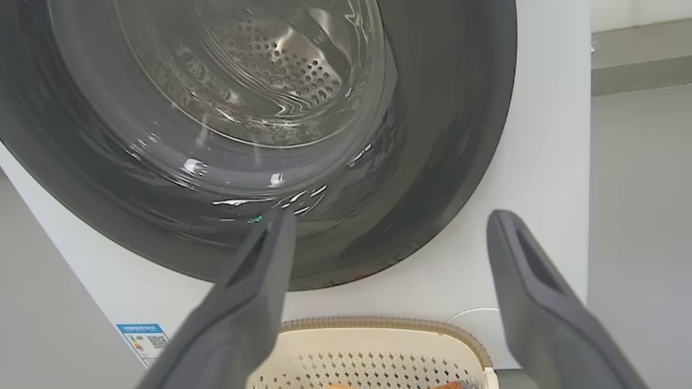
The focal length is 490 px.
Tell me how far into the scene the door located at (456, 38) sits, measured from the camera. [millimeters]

roughly 327 millimeters

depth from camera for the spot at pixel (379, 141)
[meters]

roughly 0.418 meters

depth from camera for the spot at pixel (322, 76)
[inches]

roughly 17.7 inches

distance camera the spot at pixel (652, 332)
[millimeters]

roughly 593 millimeters

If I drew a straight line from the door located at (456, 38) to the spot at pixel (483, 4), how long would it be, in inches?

roughly 1.2 inches

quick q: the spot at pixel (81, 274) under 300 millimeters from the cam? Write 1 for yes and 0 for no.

0

